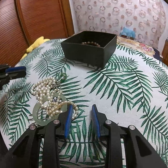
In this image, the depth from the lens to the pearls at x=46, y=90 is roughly 16.4cm.
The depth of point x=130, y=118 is 11.1cm.
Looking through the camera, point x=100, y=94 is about 14.7cm away.
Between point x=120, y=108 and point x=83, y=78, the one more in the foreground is point x=120, y=108.
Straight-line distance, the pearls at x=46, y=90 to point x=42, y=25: 110.0cm.
